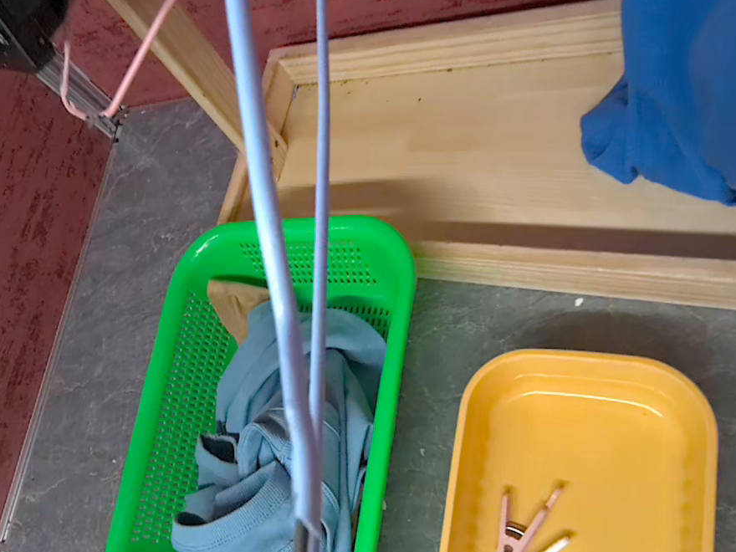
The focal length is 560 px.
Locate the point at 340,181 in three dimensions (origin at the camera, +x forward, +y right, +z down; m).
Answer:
(0.663, -0.037, -0.098)

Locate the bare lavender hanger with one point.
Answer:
(262,193)

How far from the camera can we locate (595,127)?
54.1 centimetres

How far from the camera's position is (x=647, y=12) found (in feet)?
1.369

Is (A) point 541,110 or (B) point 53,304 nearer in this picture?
(A) point 541,110

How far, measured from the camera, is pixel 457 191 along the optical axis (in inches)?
23.76

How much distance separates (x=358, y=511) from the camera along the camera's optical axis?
44.1cm

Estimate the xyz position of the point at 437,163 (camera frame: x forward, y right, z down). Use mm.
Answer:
(625, 65, -105)

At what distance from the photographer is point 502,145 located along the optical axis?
606mm

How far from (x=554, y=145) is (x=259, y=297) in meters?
0.321

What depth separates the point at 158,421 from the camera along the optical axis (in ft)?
1.742

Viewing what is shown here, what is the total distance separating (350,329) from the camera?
0.546m

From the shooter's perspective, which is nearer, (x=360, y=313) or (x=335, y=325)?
(x=335, y=325)

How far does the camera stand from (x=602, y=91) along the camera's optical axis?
1.931 ft

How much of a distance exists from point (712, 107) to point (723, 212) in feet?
0.615

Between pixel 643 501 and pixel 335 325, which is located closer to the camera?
pixel 643 501

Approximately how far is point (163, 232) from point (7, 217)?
24.1 cm

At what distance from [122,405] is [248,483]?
32.0 centimetres
